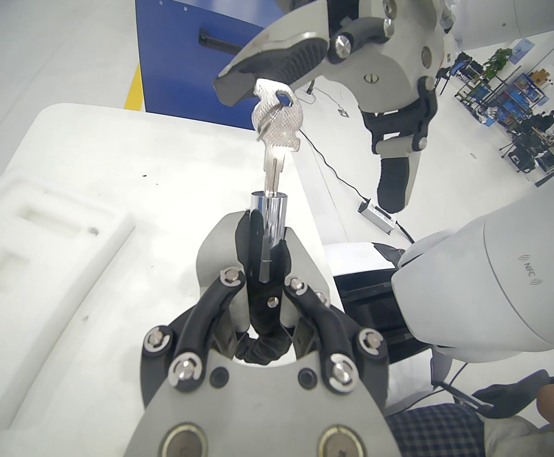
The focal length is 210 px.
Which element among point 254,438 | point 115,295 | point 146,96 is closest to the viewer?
point 254,438

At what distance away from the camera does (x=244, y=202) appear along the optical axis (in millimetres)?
456

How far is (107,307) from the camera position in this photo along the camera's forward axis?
280 millimetres

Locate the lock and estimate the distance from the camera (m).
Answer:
(269,211), 0.103 m

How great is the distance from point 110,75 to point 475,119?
6509 millimetres

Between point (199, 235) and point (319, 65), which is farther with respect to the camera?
point (199, 235)

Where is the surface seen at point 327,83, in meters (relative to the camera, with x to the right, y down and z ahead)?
(0.812, -1.941, 2.624)

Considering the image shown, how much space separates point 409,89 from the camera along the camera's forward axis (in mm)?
112

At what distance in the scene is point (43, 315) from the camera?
221 mm

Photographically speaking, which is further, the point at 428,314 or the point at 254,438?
the point at 428,314

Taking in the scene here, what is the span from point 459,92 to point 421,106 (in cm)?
671.2

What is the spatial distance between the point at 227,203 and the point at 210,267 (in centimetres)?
36.1

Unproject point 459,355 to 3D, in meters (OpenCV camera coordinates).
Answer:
(0.341, 0.215, 0.334)

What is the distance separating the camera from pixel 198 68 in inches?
19.52

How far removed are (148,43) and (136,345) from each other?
0.611 m

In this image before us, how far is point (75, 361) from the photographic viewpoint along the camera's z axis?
0.239 metres

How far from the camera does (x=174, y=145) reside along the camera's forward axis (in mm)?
473

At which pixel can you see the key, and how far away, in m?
[278, 125], 0.096 m

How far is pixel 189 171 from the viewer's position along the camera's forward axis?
1.475 ft
